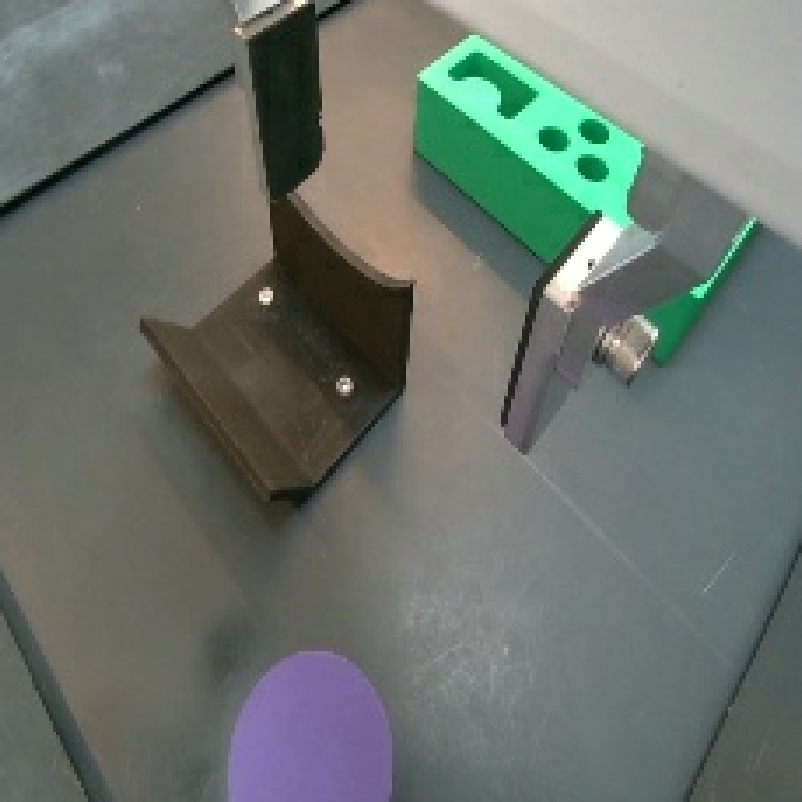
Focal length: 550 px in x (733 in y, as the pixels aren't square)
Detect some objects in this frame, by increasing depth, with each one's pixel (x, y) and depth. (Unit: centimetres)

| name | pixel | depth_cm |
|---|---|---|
| black plastic holder | [306, 355] | 34.8 |
| green plastic block | [509, 138] | 37.9 |

